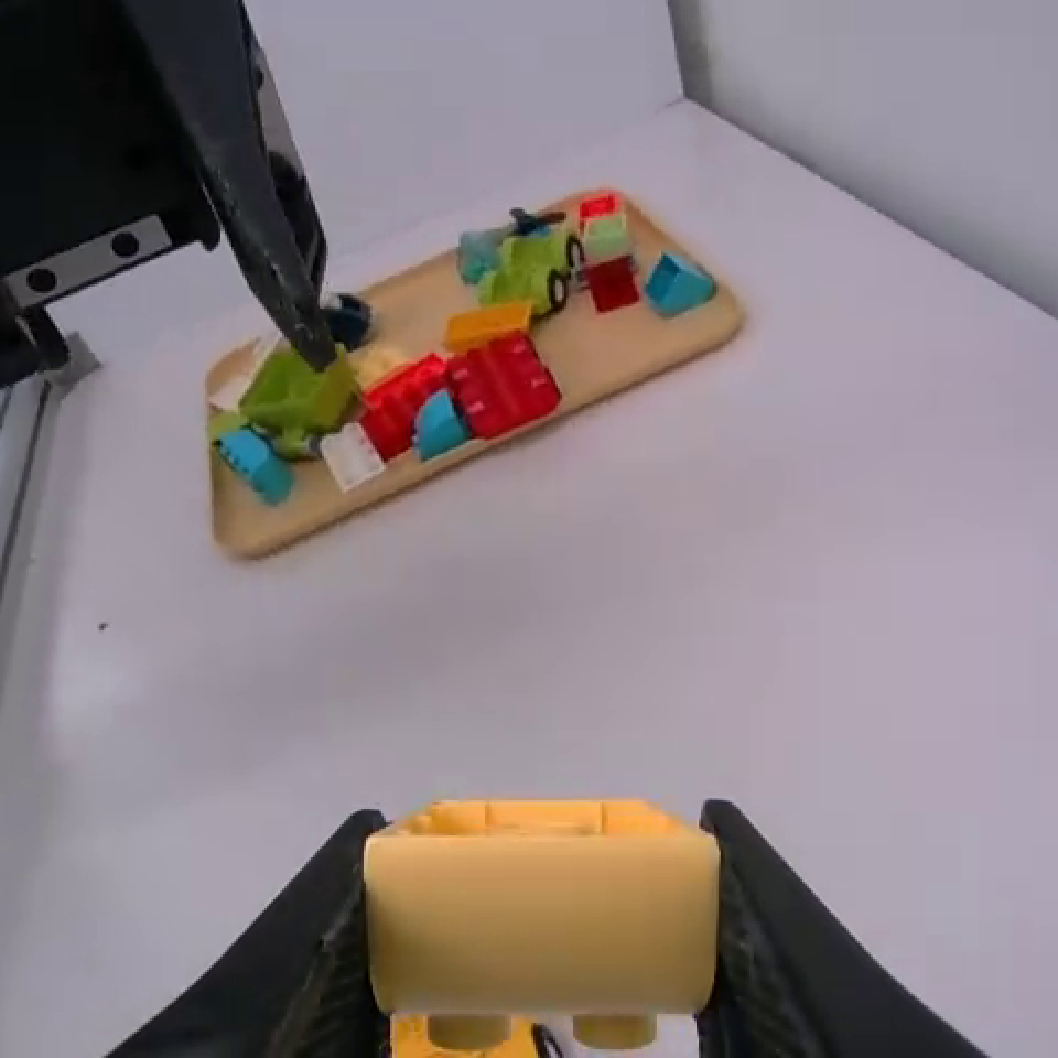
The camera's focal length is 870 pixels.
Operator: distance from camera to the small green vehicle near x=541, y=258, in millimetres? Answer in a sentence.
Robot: The camera sees the small green vehicle near x=541, y=258 at a depth of 648 millimetres.
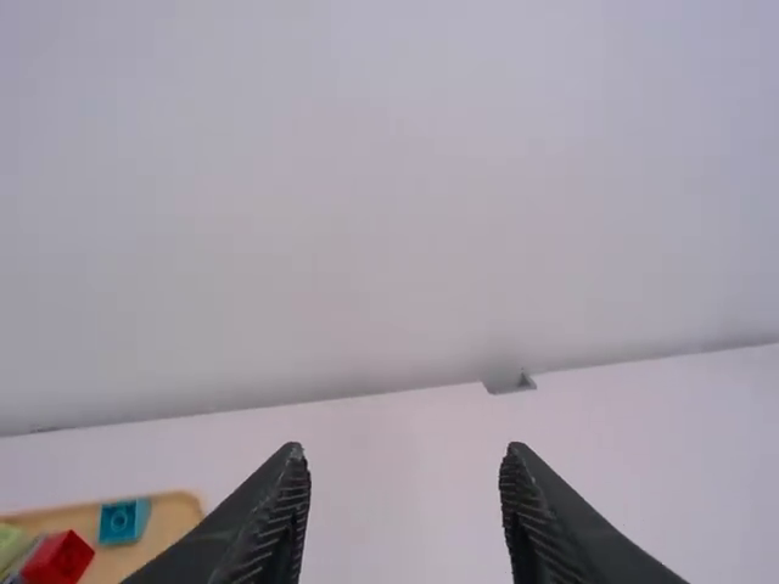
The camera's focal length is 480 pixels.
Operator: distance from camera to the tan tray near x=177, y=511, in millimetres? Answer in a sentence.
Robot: The camera sees the tan tray near x=177, y=511 at a depth of 445 millimetres.
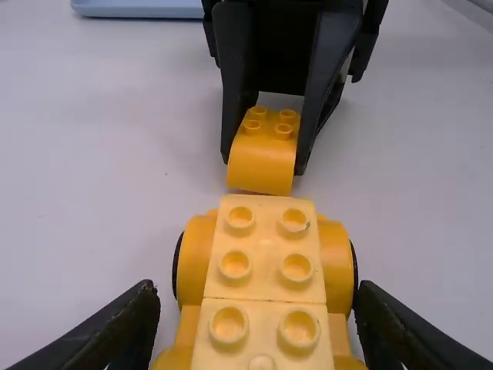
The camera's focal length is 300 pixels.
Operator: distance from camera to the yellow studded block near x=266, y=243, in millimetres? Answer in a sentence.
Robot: The camera sees the yellow studded block near x=266, y=243 at a depth of 87 millimetres.
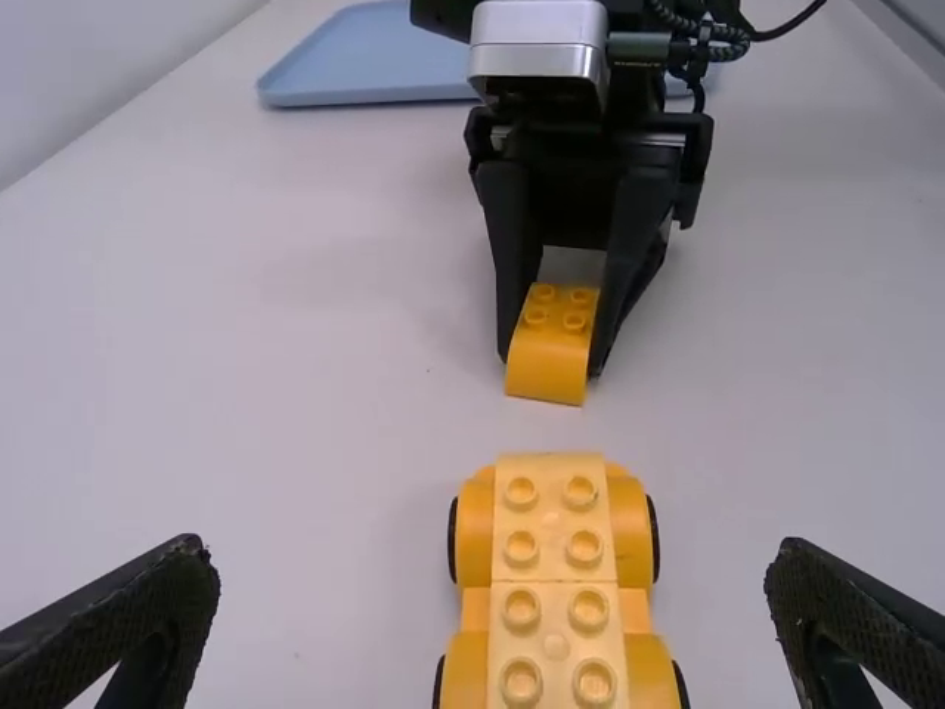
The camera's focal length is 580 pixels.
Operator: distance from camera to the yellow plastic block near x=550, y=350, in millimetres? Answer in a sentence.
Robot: The camera sees the yellow plastic block near x=550, y=350 at a depth of 228 millimetres.
